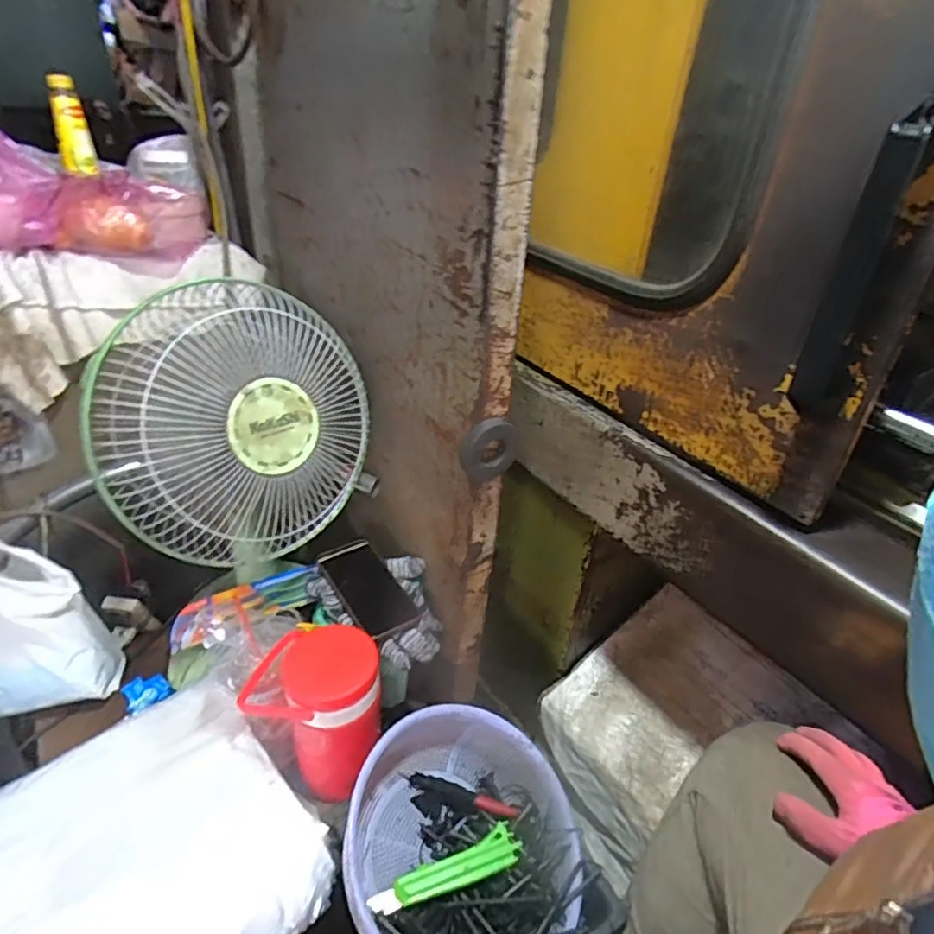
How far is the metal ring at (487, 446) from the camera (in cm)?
63.9
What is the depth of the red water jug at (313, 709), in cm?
73.5
